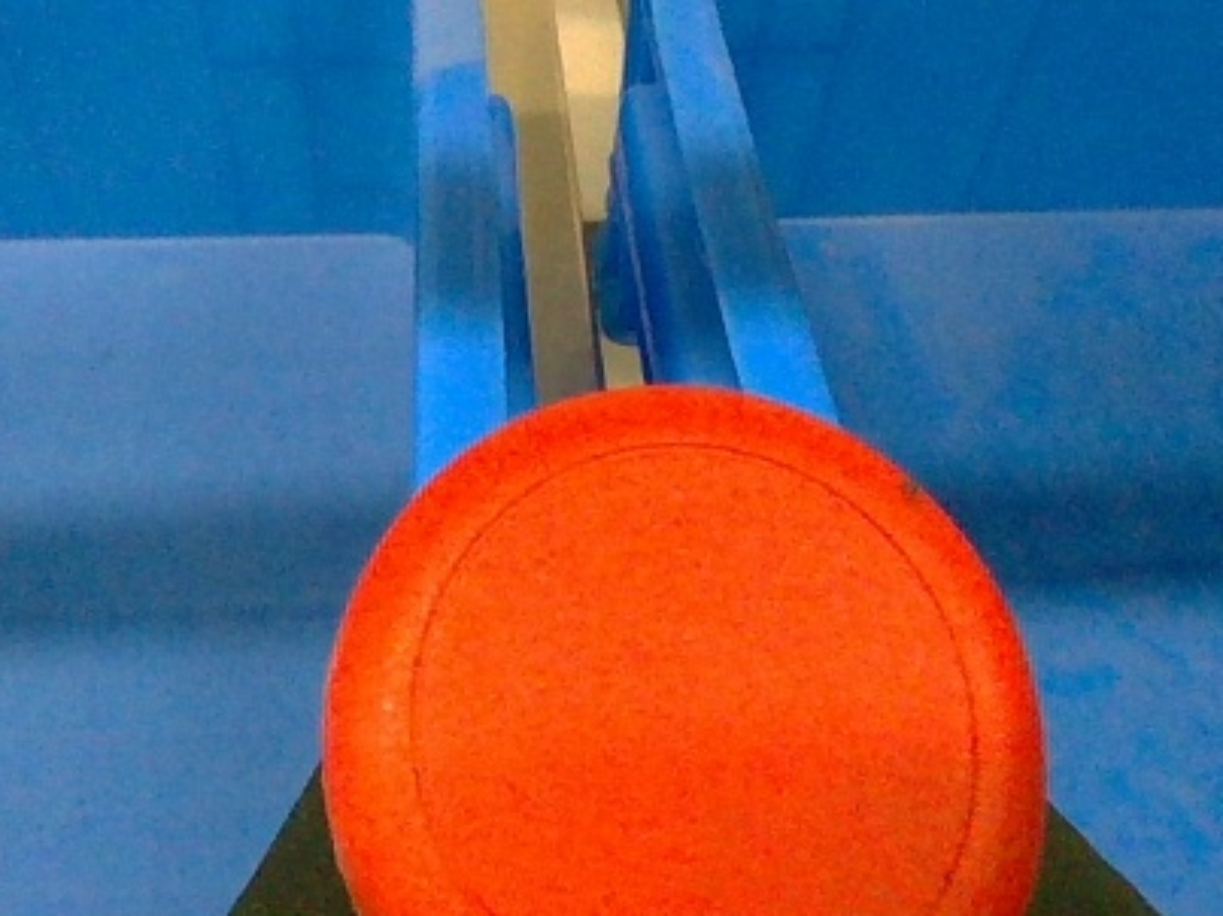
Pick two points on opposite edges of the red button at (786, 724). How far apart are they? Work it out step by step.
Real size ≈ 3.7 cm
Edge pixels: (326, 724), (1042, 724)
Size in pixels = 1042 − 326 = 716 px
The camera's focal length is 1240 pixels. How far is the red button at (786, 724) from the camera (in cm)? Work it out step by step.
Distance from the camera = focal length × real size / size in pixels = 1240 × 3.7 / 716 = 6.4 cm
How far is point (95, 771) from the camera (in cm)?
32.2
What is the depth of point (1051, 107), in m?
0.424
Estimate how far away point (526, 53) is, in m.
0.491
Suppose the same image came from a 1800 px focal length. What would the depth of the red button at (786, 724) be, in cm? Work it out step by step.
Distance from the camera = focal length × real size / size in pixels = 1800 × 3.7 / 716 = 9.3 cm
